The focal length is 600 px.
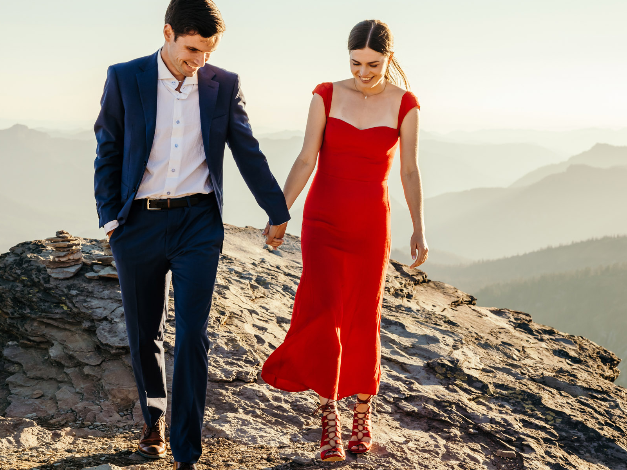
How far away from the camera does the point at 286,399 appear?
4.21 m

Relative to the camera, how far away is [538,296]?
3831cm

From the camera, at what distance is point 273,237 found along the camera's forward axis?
3.33 metres

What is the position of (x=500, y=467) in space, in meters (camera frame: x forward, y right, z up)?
(3.82, 1.19, -1.47)

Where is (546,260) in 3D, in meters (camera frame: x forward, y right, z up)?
(55.88, 21.98, -2.42)

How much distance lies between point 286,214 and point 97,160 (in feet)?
3.21

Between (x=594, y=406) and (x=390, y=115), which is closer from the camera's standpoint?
(x=390, y=115)

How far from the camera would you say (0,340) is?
191 inches

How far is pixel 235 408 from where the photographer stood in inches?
155

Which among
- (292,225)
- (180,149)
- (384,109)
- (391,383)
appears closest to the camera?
(180,149)

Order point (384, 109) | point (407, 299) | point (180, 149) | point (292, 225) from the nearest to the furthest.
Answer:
point (180, 149) < point (384, 109) < point (407, 299) < point (292, 225)

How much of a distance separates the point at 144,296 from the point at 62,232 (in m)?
2.59

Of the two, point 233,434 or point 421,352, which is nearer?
point 233,434

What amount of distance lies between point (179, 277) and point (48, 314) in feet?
7.67

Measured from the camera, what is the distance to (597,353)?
6.60 meters

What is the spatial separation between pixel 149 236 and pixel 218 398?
1575 mm

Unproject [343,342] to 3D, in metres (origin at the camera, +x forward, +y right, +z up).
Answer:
(3.68, 0.19, -0.66)

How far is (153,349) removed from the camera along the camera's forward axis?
3096 mm

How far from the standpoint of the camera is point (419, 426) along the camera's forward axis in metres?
4.14

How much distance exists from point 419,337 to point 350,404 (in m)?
1.51

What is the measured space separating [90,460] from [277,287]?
295 centimetres

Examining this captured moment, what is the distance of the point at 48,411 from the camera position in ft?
13.2

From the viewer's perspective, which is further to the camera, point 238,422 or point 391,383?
point 391,383
